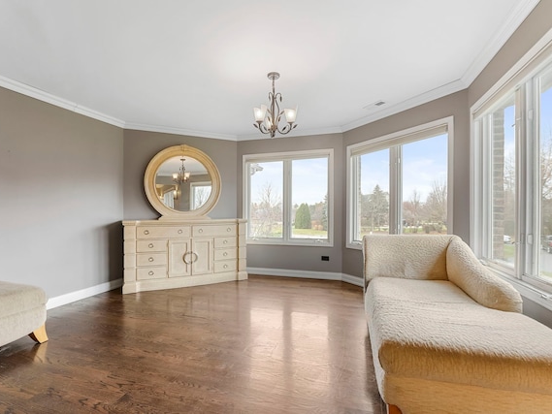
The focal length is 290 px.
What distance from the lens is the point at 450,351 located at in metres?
1.21

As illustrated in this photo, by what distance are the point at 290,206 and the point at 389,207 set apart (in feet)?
5.23

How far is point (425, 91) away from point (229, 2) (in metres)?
2.43

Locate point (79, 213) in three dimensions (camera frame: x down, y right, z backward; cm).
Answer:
(8, -247, -358)

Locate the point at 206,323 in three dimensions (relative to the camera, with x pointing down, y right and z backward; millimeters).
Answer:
(1134, -683, -2835)

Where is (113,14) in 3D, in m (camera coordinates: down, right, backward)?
(-1.27, -1.06, -1.89)

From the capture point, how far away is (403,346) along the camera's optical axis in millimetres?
1237

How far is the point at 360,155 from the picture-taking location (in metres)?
4.46

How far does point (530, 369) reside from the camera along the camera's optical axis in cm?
115

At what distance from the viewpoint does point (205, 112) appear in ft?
12.7

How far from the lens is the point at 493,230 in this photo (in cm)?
264

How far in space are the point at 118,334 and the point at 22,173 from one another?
1.97m

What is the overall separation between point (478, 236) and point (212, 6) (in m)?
2.95

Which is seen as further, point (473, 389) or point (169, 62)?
point (169, 62)

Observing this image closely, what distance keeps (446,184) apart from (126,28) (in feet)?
11.0

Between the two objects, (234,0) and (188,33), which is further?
(188,33)

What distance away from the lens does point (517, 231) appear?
2114 millimetres

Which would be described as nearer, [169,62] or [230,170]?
[169,62]

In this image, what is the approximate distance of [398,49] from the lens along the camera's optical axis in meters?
2.44

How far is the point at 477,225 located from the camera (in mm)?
2842

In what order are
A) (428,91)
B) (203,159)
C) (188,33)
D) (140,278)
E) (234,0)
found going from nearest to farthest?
(234,0)
(188,33)
(428,91)
(140,278)
(203,159)

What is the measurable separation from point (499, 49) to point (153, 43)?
8.80 ft

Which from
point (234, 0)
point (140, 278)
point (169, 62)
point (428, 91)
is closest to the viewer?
point (234, 0)
